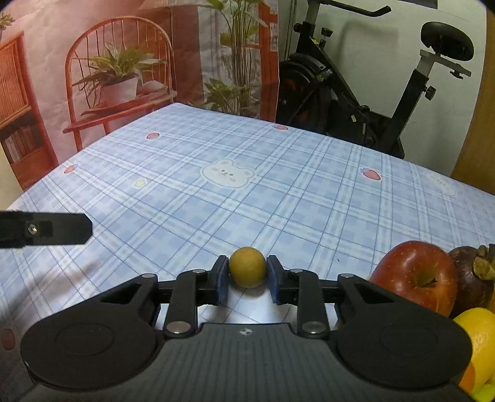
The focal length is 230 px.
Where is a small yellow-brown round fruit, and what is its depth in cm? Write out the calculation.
Location: (246, 263)
Edges: (247, 246), (247, 287)
Apparent size = 287 − 246 = 41 px
Real size ≈ 2.6 cm
Distance = focal length × real size ÷ apparent size = 230 × 2.6 ÷ 41 = 14.6 cm
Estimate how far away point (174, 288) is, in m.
0.08
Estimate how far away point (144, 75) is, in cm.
67.8
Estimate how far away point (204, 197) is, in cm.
23.7
